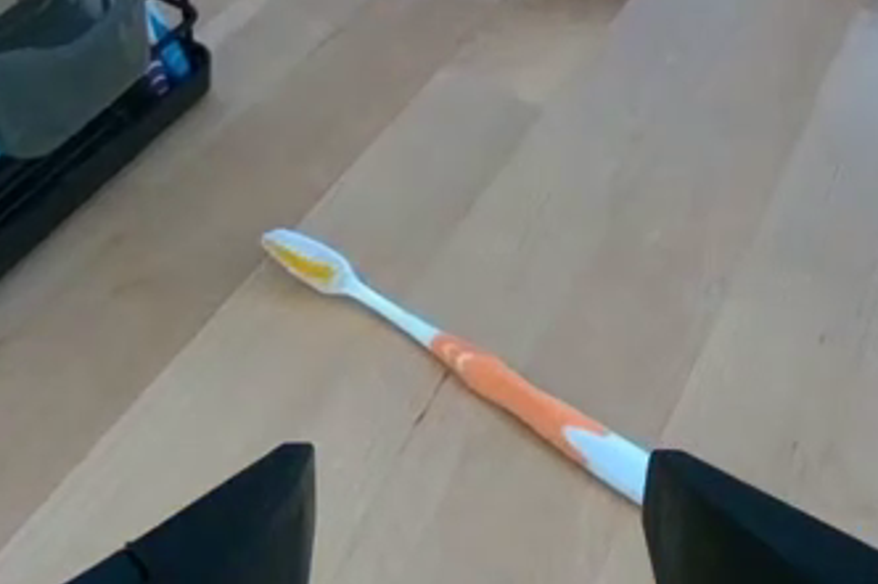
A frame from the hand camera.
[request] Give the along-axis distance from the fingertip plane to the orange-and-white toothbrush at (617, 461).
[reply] 13.0 cm
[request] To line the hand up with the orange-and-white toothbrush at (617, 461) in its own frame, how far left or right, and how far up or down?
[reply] 5.4 cm to the right, 6.7 cm down
